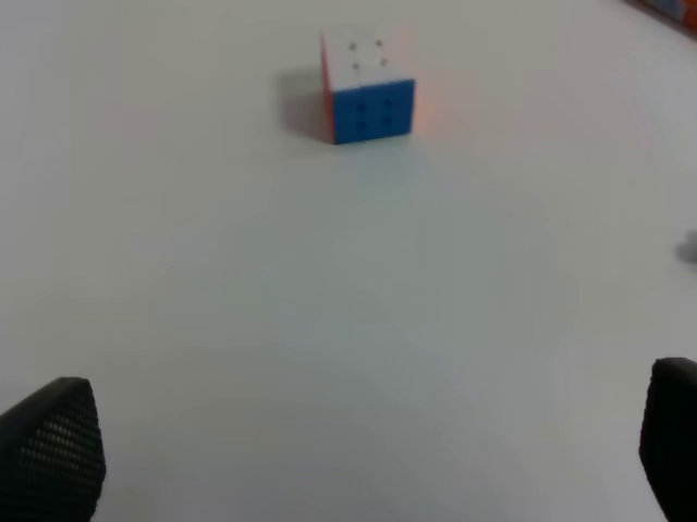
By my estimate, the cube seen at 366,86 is 41.6 centimetres from the camera.
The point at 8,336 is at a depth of 38.7 centimetres.
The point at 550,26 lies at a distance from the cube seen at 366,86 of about 18.4 centimetres.
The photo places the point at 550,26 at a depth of 51.0 centimetres.
